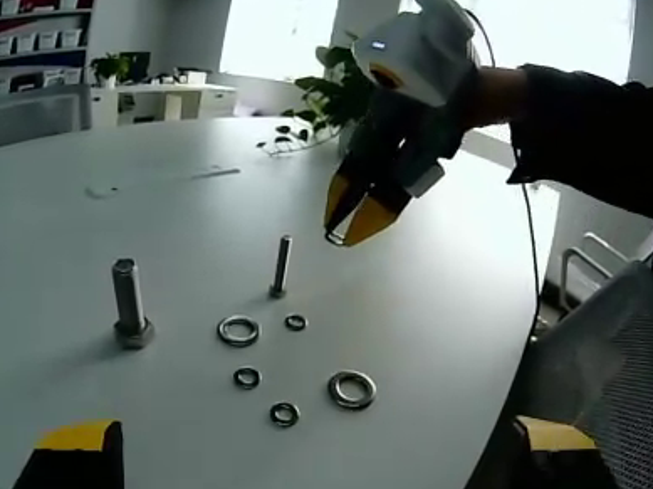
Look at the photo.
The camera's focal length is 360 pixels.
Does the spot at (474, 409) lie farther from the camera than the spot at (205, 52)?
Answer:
no
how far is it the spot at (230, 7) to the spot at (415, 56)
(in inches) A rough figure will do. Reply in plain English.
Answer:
The distance is about 171 inches.
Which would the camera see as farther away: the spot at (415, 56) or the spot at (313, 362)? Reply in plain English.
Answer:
The spot at (313, 362) is deeper.
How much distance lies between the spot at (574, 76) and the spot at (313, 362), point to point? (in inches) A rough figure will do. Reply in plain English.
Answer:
Approximately 13 inches.
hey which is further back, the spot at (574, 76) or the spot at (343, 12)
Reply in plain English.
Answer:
The spot at (343, 12) is farther.
